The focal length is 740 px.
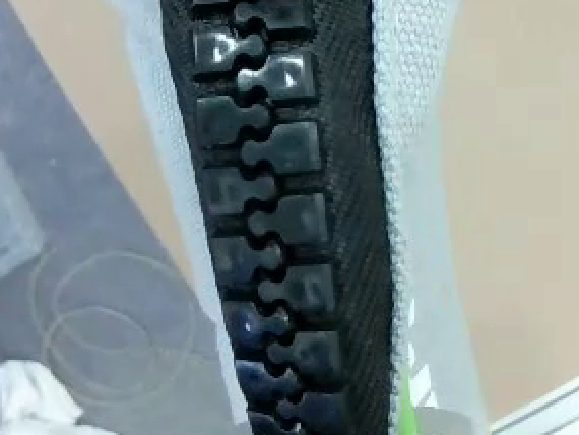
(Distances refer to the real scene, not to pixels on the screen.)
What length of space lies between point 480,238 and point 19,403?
1270 mm

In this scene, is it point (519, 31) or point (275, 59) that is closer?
point (275, 59)

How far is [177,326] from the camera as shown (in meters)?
1.472

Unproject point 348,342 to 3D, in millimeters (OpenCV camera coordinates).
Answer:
(7, 14, 83)

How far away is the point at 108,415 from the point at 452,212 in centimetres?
129.0

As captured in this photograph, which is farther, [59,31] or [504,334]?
[504,334]

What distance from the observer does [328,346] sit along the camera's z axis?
8.2 cm

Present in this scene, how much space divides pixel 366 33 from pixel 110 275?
55.79 inches

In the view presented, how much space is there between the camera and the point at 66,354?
1.505 m

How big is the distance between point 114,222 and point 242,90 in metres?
1.374

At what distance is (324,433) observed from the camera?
8.7 centimetres

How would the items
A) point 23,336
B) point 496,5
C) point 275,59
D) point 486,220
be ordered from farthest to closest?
1. point 23,336
2. point 486,220
3. point 496,5
4. point 275,59

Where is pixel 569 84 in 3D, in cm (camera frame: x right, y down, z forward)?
(16.6, -7.7, 41.0)

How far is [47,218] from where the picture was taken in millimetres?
1412

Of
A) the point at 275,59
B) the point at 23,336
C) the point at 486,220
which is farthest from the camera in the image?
the point at 23,336

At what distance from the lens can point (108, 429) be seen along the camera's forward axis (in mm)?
1559

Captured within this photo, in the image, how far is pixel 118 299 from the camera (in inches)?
57.48

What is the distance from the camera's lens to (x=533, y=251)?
44.2cm

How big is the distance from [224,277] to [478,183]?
0.369 metres

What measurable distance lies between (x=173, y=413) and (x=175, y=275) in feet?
1.057

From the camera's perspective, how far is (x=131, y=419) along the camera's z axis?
1.546 metres

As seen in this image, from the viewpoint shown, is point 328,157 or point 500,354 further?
point 500,354

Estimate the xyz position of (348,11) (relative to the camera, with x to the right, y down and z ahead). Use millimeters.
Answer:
(7, -23, 80)
